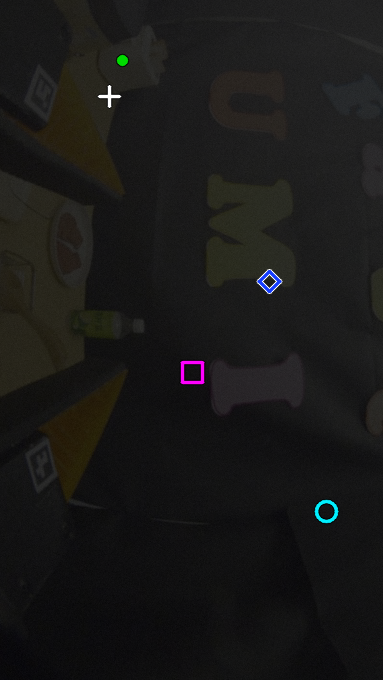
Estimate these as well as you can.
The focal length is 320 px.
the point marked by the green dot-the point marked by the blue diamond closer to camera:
the point marked by the green dot
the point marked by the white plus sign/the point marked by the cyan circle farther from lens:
the point marked by the cyan circle
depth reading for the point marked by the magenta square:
0.862 metres
